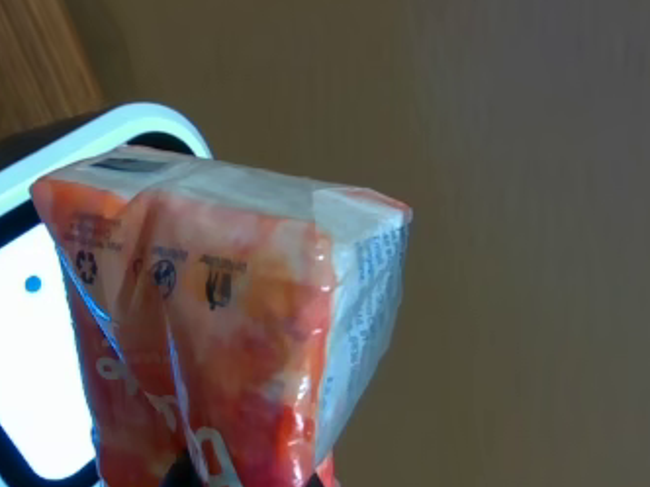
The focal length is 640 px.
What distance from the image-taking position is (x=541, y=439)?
29.0 cm

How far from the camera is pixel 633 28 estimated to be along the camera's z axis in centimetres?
19.9

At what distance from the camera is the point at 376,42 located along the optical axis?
225 mm

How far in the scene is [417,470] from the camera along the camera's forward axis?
0.329m

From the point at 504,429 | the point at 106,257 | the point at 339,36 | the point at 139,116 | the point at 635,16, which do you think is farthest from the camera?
the point at 504,429

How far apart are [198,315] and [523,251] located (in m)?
0.200

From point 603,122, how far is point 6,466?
0.661 feet

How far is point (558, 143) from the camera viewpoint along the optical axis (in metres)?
0.223

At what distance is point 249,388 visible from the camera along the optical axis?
0.219 feet

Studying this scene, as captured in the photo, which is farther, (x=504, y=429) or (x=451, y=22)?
(x=504, y=429)

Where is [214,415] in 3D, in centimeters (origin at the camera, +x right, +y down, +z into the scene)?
(-1.2, 1.9, 6.8)

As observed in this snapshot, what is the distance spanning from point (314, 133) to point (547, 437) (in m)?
0.167

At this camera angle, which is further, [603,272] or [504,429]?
[504,429]

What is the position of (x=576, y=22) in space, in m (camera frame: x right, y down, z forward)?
(0.075, -0.066, 0.202)

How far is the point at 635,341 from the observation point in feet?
0.822

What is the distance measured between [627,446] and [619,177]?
12.3 centimetres

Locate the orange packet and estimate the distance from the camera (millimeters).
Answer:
(212, 333), 67 millimeters

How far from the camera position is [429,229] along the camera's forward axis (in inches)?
10.09
